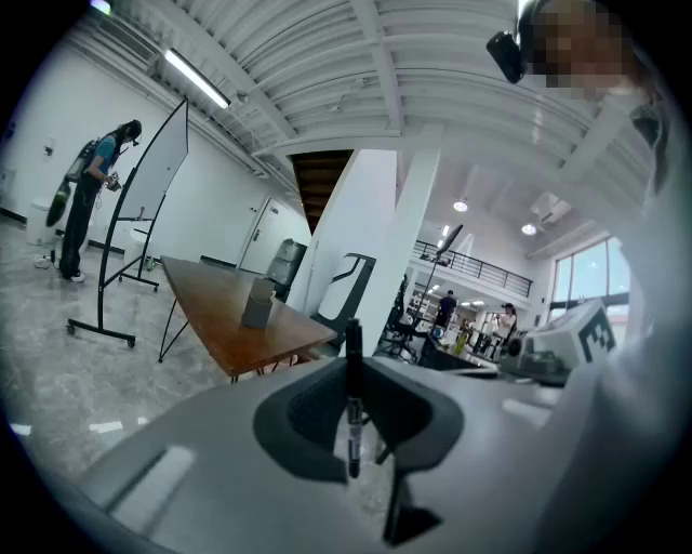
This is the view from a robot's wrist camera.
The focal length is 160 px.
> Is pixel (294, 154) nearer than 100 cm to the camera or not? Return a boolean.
false
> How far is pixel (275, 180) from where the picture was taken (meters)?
3.451 m
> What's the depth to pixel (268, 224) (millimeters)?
3800 mm
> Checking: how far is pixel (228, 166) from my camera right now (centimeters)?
242.6 cm
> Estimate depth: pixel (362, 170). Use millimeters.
1946 mm
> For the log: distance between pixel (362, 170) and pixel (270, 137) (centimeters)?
175.8 cm
